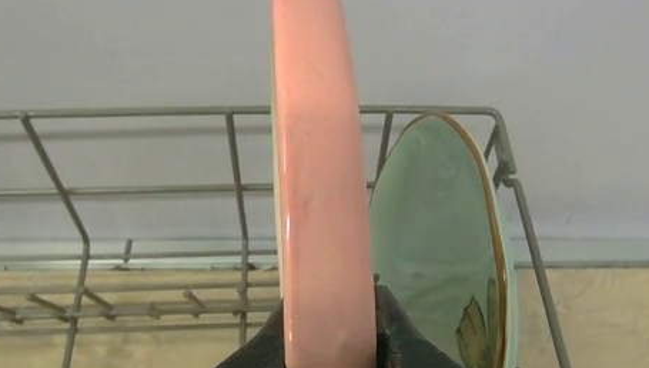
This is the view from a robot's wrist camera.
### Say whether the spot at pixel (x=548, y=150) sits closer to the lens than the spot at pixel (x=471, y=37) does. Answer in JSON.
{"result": false}

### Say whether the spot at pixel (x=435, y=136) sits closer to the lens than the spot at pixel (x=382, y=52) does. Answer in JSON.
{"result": true}

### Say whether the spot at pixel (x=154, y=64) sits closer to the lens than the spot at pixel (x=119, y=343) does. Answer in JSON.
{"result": true}

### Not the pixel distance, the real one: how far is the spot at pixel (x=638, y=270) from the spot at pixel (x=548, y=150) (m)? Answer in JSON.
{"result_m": 0.136}

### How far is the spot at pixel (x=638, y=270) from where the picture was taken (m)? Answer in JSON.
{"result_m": 0.477}

